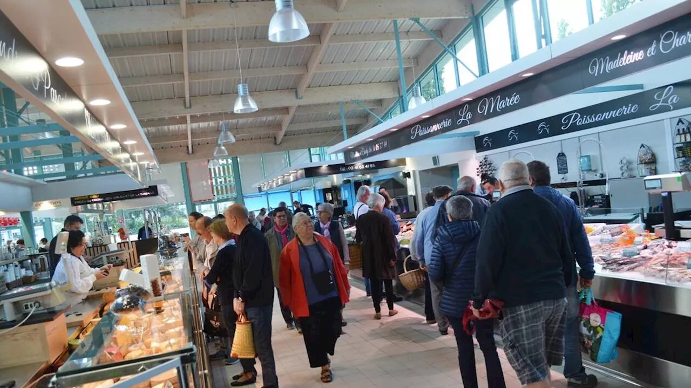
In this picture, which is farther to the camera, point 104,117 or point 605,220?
point 605,220

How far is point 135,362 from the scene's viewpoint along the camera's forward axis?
6.94 ft

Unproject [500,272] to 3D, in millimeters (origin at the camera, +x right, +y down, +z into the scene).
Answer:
(918, 466, 3137)

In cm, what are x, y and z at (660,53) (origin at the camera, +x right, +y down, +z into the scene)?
(226, -101, 381)

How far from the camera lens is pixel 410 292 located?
8.10 m

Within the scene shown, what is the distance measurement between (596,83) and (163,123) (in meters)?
16.0

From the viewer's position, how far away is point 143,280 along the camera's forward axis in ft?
12.5

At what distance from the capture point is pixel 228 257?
4.99 metres

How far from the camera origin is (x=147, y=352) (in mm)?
2496

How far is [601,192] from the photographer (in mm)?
9867

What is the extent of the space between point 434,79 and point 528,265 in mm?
12672

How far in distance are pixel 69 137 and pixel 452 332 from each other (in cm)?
584

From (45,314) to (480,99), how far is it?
4.86 metres

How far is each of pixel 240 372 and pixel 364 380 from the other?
1503mm

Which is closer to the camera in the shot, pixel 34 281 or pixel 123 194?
pixel 34 281

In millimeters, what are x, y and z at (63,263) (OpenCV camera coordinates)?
(-2652, 651, 4996)

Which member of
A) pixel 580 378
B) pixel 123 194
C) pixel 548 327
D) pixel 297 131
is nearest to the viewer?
pixel 548 327

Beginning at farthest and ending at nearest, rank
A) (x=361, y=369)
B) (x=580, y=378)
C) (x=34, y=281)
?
(x=34, y=281)
(x=361, y=369)
(x=580, y=378)

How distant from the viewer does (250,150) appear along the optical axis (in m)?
22.7

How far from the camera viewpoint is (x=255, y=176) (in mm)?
27375

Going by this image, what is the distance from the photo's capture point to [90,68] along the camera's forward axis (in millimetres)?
3721

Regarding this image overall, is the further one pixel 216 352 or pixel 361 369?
pixel 216 352

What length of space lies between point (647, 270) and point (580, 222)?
0.70m
